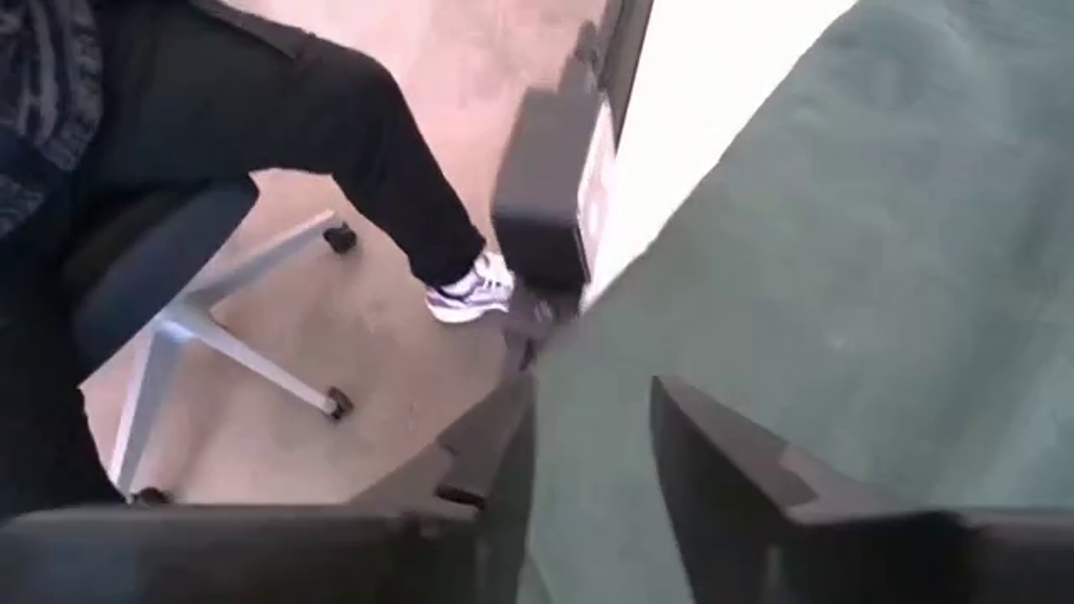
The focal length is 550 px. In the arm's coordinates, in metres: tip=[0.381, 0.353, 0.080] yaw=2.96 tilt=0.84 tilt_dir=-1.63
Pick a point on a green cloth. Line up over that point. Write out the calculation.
Green cloth: at (848, 287)
Where the gripper would land: (603, 459)
Gap right in the picture ≈ 0.085 m
Gap up in the picture ≈ 0.053 m
Picture right, in the arm's axes = (cos(yaw), sin(yaw)) = (cos(2.96), sin(2.96)) = (-0.984, 0.181)
Picture up, in the arm's axes = (-sin(yaw), cos(yaw)) = (-0.181, -0.984)
Move = gap right × picture right + gap up × picture up = 0.085 × (-0.984, 0.181) + 0.053 × (-0.181, -0.984) = (-0.093, -0.037) m
New position = tip + move = (0.381, 0.353) + (-0.093, -0.037) = (0.288, 0.316) m
Length of the move = √((-0.093)² + (-0.037)²) = 0.100 m
Lined up before the move (within 0.02 m)? 0.100 ≥ 0.02, so no
